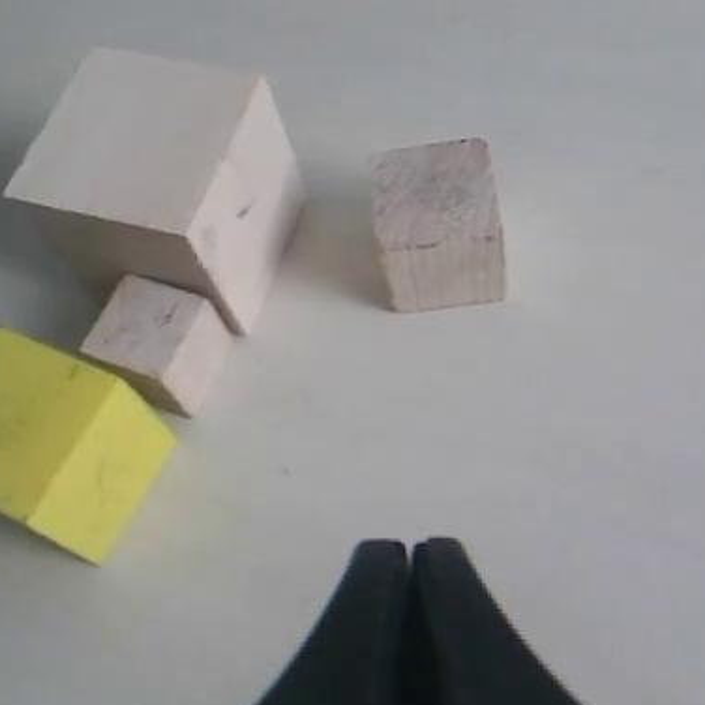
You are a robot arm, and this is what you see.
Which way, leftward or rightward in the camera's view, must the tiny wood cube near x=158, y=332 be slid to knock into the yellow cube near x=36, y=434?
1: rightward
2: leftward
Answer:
2
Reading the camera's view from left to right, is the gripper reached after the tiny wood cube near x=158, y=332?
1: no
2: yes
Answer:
2
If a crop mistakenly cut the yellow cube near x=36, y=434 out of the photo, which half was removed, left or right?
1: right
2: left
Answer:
2
